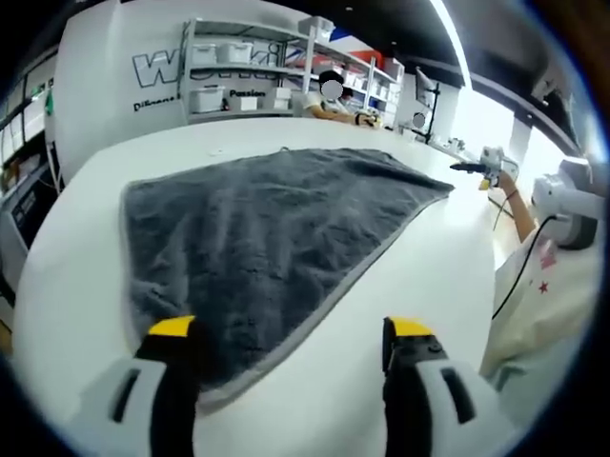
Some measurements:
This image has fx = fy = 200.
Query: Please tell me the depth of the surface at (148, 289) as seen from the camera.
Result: approx. 121 millimeters
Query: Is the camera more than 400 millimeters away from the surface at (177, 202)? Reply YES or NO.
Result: NO
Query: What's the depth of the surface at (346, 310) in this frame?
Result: approx. 151 millimeters
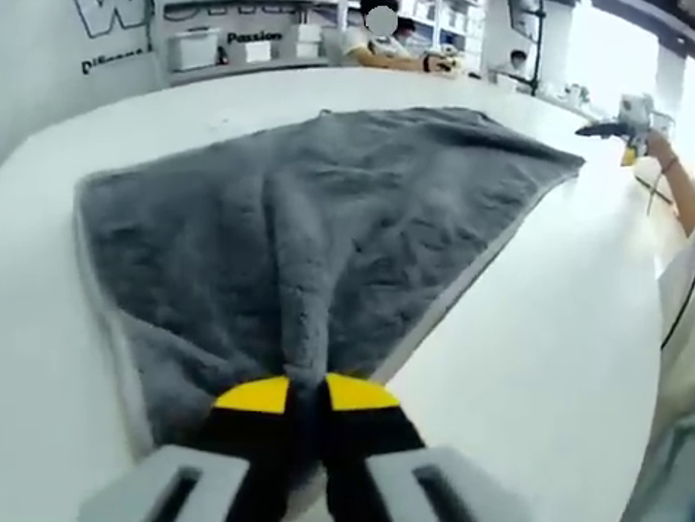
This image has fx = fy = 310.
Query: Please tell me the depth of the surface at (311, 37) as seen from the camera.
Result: approx. 2084 millimeters
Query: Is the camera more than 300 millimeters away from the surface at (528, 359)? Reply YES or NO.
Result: NO
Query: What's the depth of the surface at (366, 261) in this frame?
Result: approx. 186 millimeters
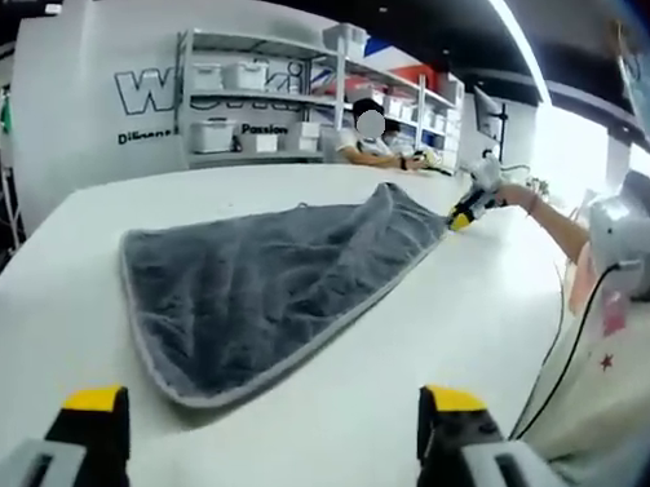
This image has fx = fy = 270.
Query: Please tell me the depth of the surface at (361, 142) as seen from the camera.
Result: approx. 1852 millimeters
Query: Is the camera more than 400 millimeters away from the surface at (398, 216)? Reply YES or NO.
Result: YES
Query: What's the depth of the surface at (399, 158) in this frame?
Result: approx. 1537 millimeters
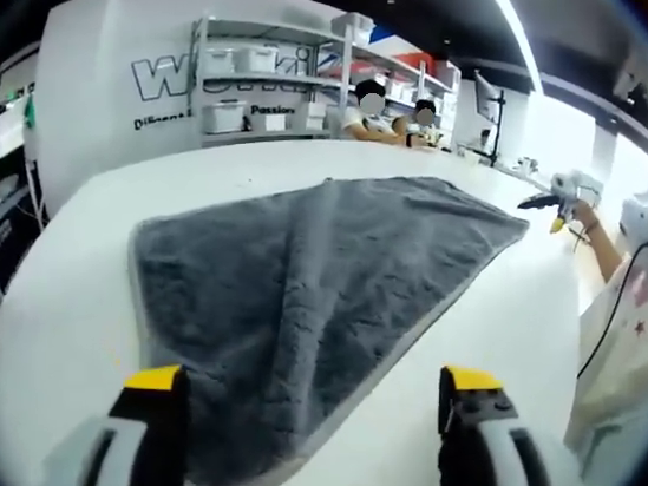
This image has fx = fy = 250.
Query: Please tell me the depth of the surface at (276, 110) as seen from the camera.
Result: approx. 2720 millimeters
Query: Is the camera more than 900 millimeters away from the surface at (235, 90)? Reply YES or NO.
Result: YES
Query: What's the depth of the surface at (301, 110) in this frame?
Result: approx. 2501 millimeters
